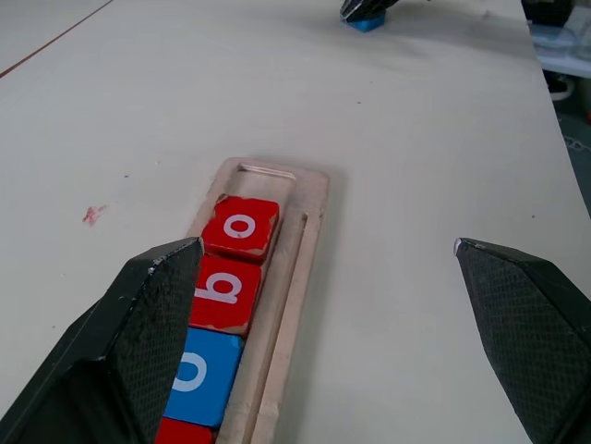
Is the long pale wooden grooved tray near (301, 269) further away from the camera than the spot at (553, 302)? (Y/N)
Y

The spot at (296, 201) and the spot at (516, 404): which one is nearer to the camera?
The spot at (516, 404)

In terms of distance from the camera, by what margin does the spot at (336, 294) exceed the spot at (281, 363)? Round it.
About 2 cm

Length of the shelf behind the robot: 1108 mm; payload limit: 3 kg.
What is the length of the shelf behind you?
The shelf behind me is 1108 mm long.

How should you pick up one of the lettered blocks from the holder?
Grip it gently by two opposite sides and lift it straight up so the neighbouring blocks stay put.

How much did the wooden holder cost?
Can't tell from the photo.

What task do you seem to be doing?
Apparently arranging lettered blocks in a holder.

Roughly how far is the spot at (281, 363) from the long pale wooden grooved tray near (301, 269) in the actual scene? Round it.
About 4 cm

